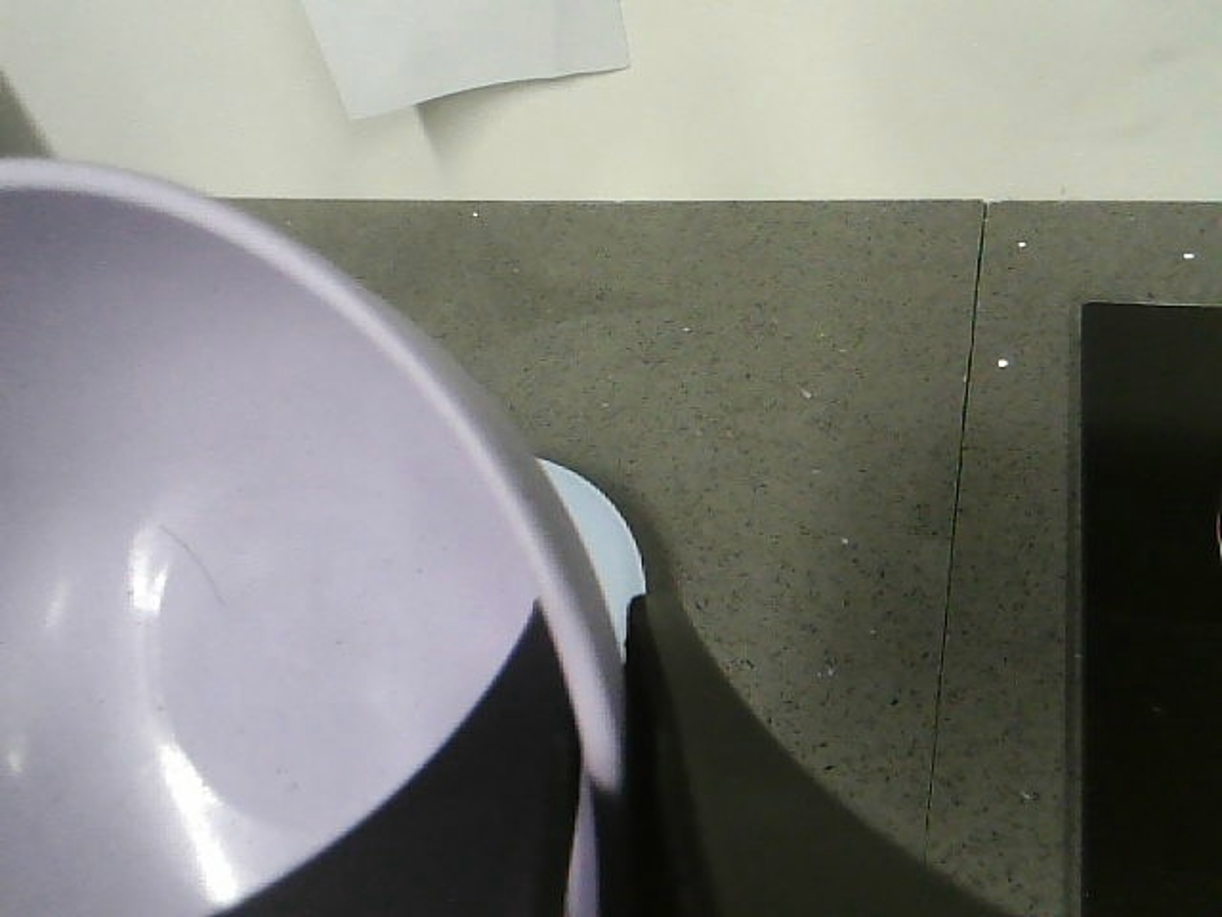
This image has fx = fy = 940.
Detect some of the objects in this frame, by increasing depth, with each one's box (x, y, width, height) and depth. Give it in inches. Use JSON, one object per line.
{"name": "black stovetop", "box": [1081, 304, 141, 613], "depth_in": 20.7}
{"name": "white paper sheet", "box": [302, 0, 326, 118], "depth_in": 25.9}

